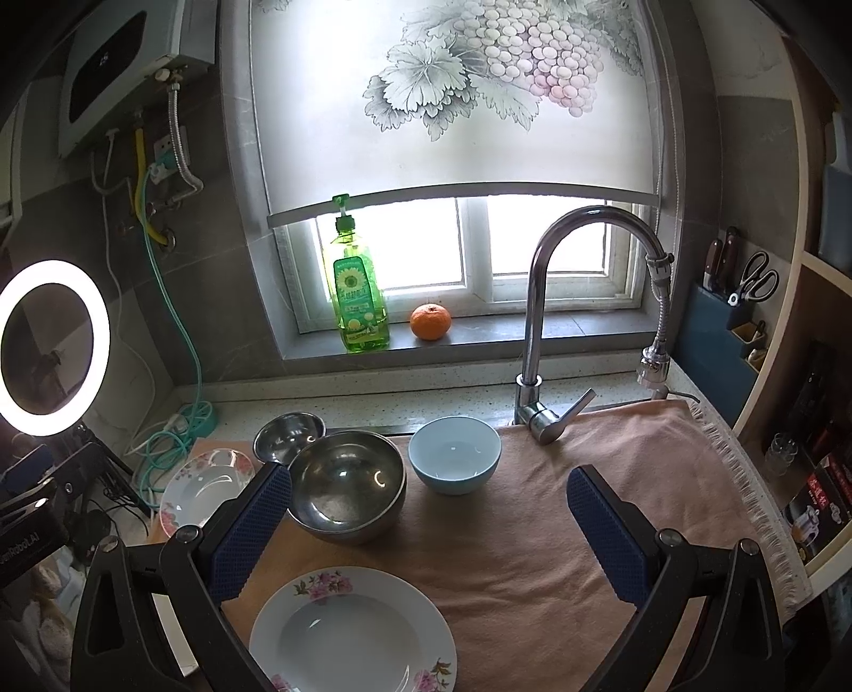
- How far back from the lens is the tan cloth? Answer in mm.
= 305
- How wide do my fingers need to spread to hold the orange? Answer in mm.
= 76
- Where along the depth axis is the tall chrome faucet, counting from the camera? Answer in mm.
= 418
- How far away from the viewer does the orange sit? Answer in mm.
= 585
